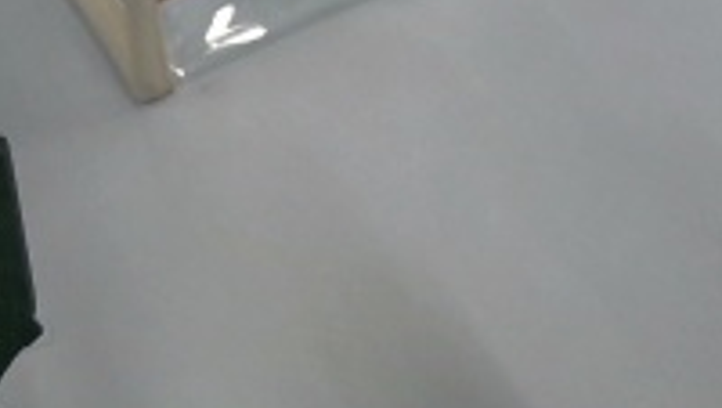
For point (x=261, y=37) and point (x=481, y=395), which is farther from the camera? Point (x=261, y=37).
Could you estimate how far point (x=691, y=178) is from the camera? Somewhere near 0.190 meters.
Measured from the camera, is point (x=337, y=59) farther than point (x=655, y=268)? Yep.
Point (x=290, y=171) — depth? I'd estimate 0.197 meters.
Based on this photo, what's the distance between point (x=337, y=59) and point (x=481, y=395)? Looks like 0.102 meters.
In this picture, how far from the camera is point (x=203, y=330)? 0.174 meters from the camera.
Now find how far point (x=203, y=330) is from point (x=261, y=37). That's roughly 0.091 meters.
